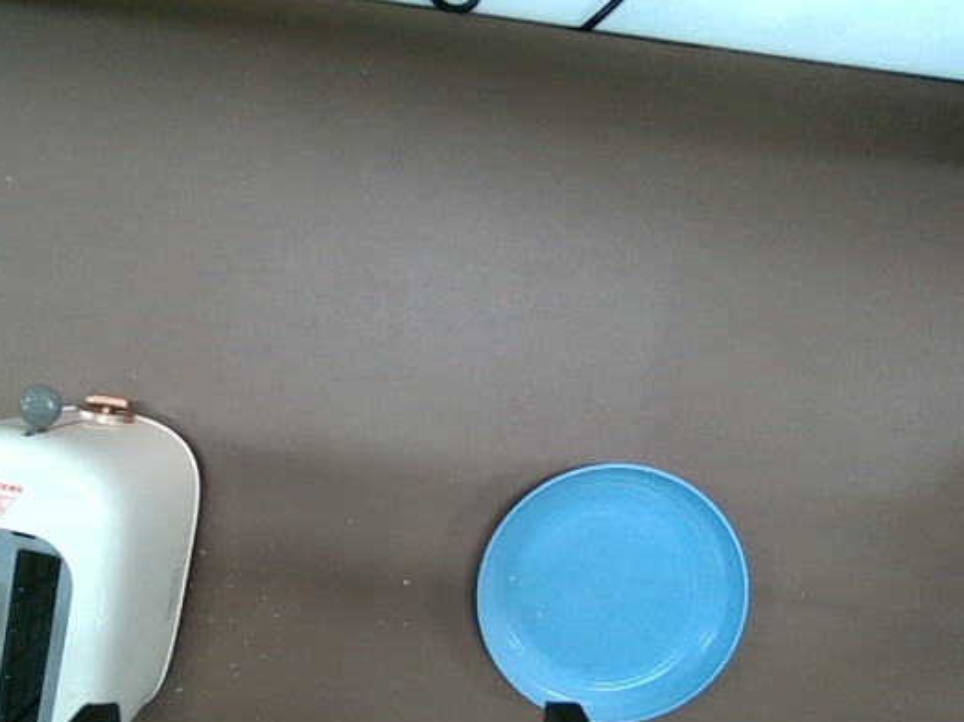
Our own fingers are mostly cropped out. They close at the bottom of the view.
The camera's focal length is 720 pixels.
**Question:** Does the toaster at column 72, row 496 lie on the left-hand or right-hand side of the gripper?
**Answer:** left

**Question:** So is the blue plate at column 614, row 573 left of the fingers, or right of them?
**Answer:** right

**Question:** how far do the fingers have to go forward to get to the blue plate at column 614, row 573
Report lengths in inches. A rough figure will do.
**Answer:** 15 inches

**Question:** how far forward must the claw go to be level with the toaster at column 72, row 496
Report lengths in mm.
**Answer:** 216 millimeters

